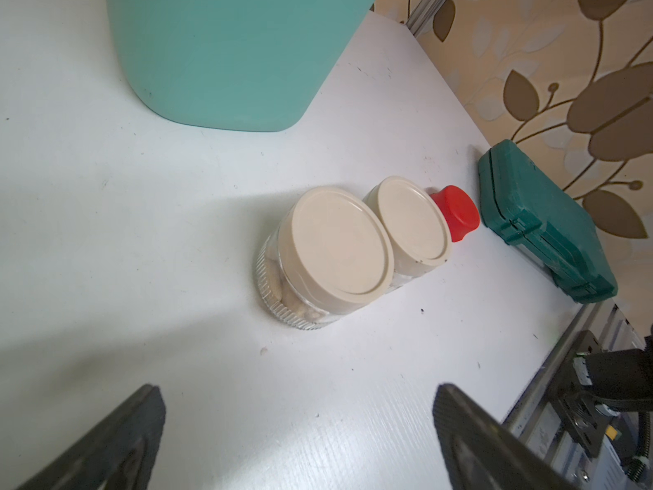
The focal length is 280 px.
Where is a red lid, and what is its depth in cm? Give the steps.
Pixel: (461, 214)
Endpoints: (446, 187), (468, 232)
Apparent span = √((468 − 446)² + (232 − 187)²) = 50 px
True span ≈ 6.1 cm
Distance = focal length × true span / apparent span = 280 × 6.1 / 50 = 34.2 cm
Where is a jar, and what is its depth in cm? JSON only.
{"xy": [326, 256], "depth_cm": 16.8}
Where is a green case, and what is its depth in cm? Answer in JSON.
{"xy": [529, 212], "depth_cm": 39.7}
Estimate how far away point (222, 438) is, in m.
0.164
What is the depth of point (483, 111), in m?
0.679
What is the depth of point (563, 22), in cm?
54.5
